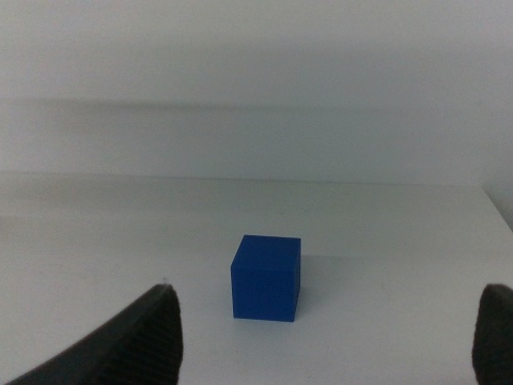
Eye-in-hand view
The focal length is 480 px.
By my estimate, the blue cube is 378mm from the camera.
The lateral shift required before the jaws line up with the blue cube is 35mm to the left.
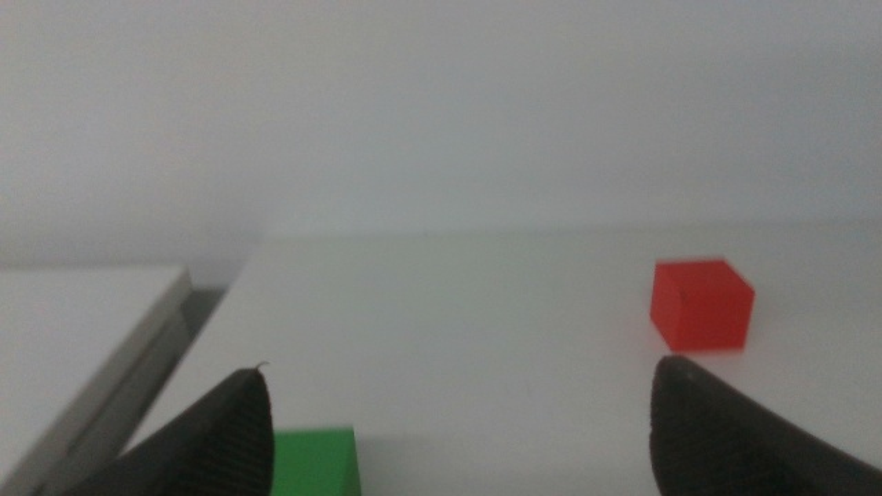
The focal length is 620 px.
By my estimate, the red cube at (x=703, y=295) is 425mm from the camera.
The lateral shift required before the jaws line up with the red cube at (x=703, y=295) is 174mm to the right.
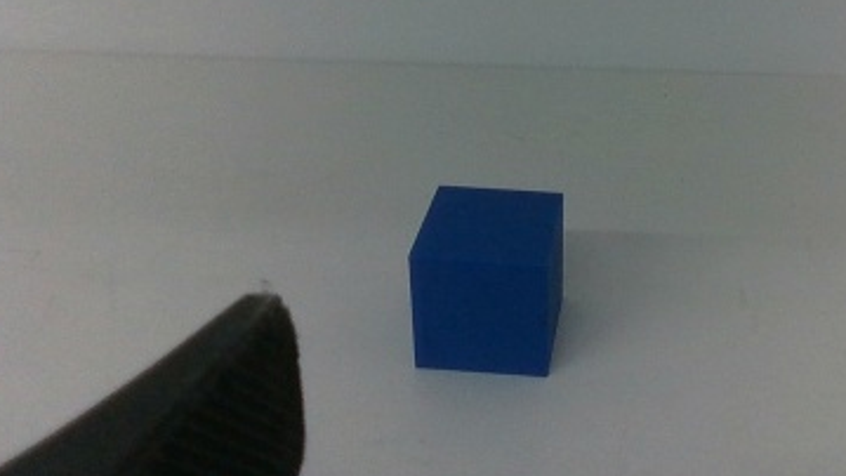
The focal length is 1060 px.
By my estimate, the blue cube is 380mm from the camera.
The lateral shift required before the jaws line up with the blue cube is 35mm to the left.
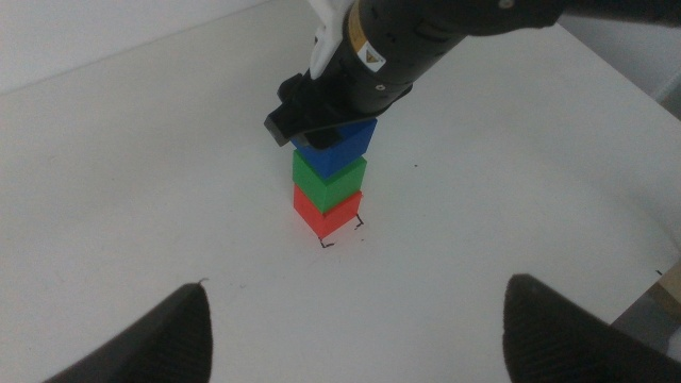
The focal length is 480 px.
By my estimate, the green cube is 433mm from the camera.
The lateral shift required before the jaws line up with the green cube is 16mm to the left.
